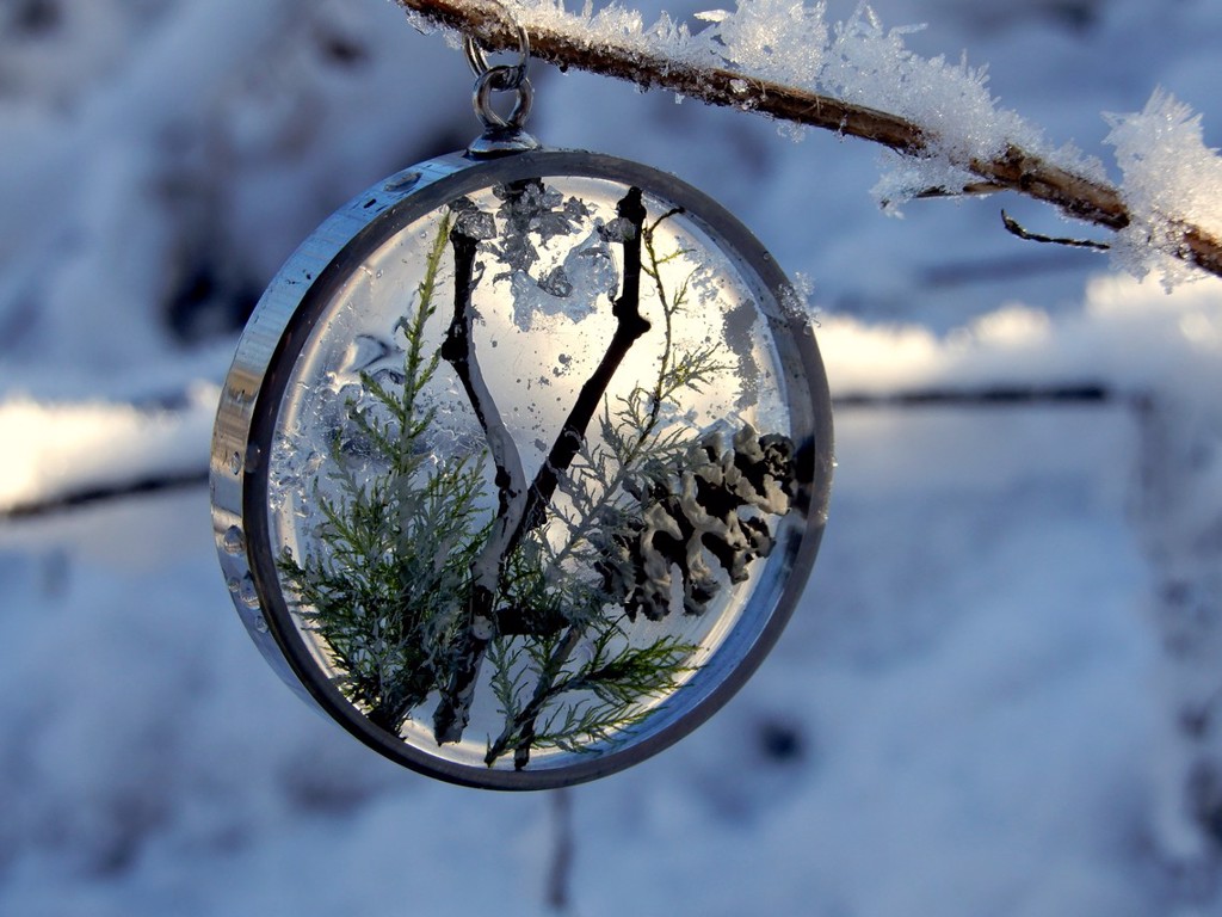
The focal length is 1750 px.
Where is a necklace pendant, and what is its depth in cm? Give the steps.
Location: (524, 463)
Edges: (402, 762), (642, 165)
Size in the image = sqrt((642 - 402)^2 + (762 - 165)^2) = 643 px
True size: about 3.9 cm
Distance = focal length * true size / size in the image = 1750 * 3.9 / 643 = 10.6 cm
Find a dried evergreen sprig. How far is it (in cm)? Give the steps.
Location: (393, 540)
Edges: (374, 719), (444, 220)
Size in the image = sqrt((444 - 374)^2 + (719 - 220)^2) = 504 px
True size: about 3.0 cm
Distance = focal length * true size / size in the image = 1750 * 3.0 / 504 = 10.4 cm
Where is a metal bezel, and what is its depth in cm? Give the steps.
Location: (298, 321)
Edges: (220, 410), (826, 482)
Size in the image = sqrt((826 - 220)^2 + (482 - 410)^2) = 610 px
True size: about 3.5 cm
Distance = focal length * true size / size in the image = 1750 * 3.5 / 610 = 10.0 cm
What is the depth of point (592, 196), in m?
0.104
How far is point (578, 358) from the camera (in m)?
0.106
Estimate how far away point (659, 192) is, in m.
0.104
